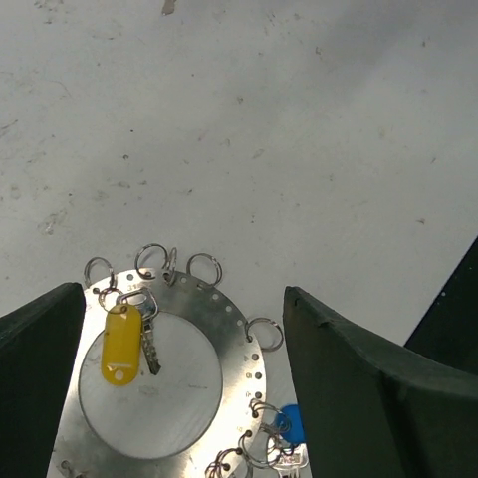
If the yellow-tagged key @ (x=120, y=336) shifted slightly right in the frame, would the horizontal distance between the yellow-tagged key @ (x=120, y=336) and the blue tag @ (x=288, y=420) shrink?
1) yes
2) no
1)
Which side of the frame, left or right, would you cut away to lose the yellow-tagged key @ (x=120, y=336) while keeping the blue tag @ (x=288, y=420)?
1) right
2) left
2)
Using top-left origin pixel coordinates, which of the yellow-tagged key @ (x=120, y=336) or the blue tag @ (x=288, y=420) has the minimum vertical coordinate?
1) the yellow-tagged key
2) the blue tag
1)
